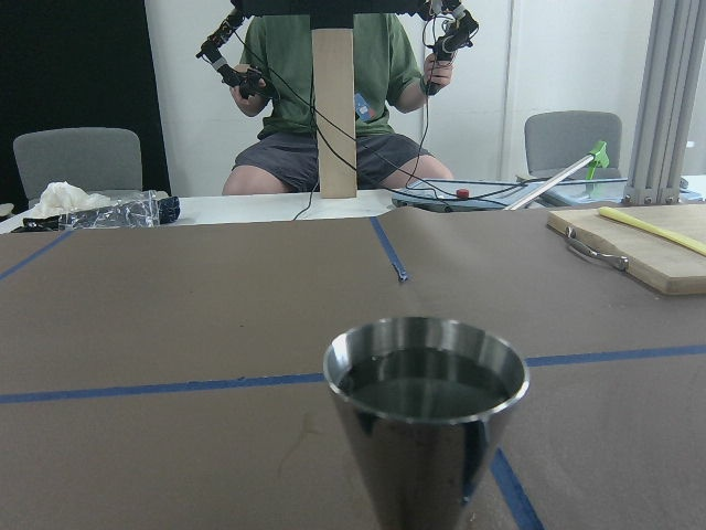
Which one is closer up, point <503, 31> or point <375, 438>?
point <375, 438>
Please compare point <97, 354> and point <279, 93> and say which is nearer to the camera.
point <97, 354>
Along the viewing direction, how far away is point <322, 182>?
1291 mm
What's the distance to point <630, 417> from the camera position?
284 mm
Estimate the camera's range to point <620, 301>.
427 mm
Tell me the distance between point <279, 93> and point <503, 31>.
1385 mm
